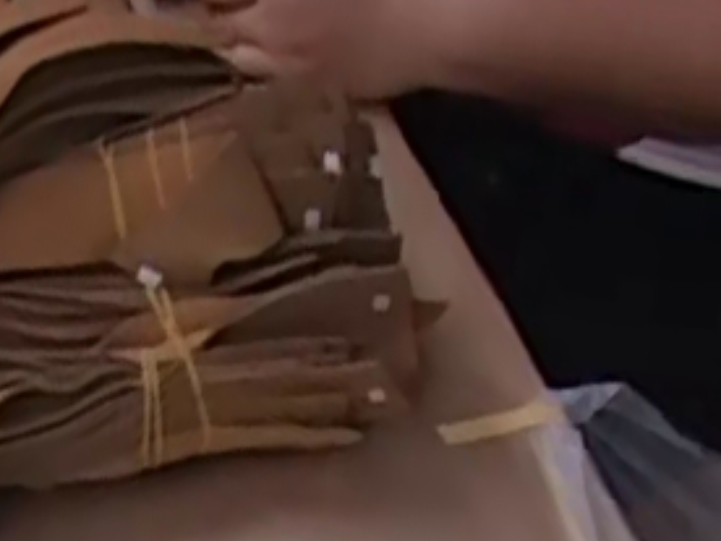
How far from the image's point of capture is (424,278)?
0.639 metres

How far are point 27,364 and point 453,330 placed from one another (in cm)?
18.5

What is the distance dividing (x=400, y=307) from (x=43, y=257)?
0.423ft

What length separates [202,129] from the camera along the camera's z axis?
0.576 metres

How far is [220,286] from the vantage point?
54.6 centimetres

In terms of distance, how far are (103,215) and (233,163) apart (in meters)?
0.051

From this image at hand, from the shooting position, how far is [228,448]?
541 millimetres

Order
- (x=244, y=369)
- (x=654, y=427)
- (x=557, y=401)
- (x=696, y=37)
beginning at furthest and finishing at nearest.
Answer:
(x=696, y=37) → (x=654, y=427) → (x=557, y=401) → (x=244, y=369)

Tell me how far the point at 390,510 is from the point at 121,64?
196 millimetres

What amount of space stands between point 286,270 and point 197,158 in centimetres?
5.8

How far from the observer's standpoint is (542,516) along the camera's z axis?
53.4cm

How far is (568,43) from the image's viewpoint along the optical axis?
82.8cm

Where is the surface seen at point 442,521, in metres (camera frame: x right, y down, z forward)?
(0.028, 0.084, 0.529)

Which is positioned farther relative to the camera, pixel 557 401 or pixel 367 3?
pixel 367 3

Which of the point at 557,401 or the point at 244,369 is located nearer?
the point at 244,369

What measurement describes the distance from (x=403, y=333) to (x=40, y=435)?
0.133 metres

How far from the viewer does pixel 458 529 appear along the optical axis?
528mm

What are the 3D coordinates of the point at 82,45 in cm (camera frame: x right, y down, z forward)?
(-10.5, -8.5, 58.7)

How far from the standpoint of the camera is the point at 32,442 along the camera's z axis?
1.674 ft

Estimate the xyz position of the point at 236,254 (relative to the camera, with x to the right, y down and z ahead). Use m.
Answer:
(-0.045, -0.006, 0.565)

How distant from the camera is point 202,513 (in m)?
0.533

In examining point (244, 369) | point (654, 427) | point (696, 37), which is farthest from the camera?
point (696, 37)

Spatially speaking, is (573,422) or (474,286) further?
(474,286)
